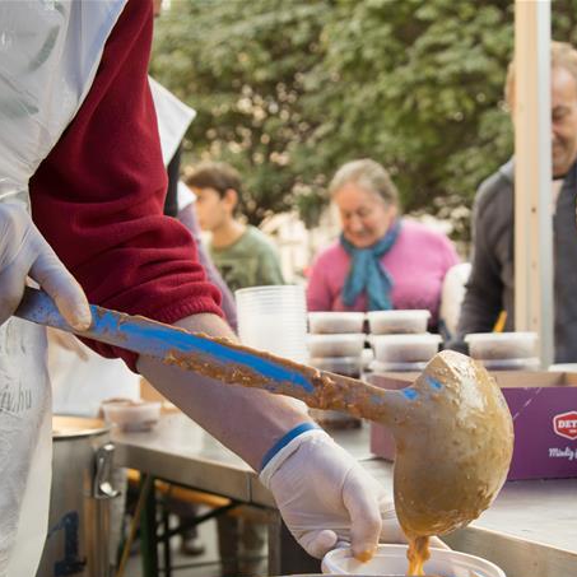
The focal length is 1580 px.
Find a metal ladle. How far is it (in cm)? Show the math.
Pixel: (417, 414)
Opposite edges: (27, 292), (508, 464)
Size in the image = sqrt((508 - 27)^2 + (464 - 292)^2) = 511 px
Actual size: about 40.0 cm
Depth = focal length * actual size / size in the image = 1580 * 40.0 / 511 = 123.7 cm
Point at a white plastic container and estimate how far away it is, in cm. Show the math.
Pixel: (400, 564)
Opposite edges: (321, 559), (503, 572)
Size in the image = sqrt((503 - 321)^2 + (572 - 559)^2) = 182 px
Actual size: about 15.0 cm
Depth = focal length * actual size / size in the image = 1580 * 15.0 / 182 = 130.2 cm
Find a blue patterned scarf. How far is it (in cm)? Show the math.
Pixel: (370, 271)
Opposite edges: (368, 308), (396, 220)
Size in the image = sqrt((396 - 368)^2 + (308 - 220)^2) = 92 px
Actual size: about 22.1 cm
Depth = focal length * actual size / size in the image = 1580 * 22.1 / 92 = 379.5 cm
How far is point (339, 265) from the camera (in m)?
3.896
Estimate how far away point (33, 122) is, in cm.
130.7
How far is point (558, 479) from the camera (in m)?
1.732
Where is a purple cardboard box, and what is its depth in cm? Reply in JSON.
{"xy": [568, 426], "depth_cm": 171.2}
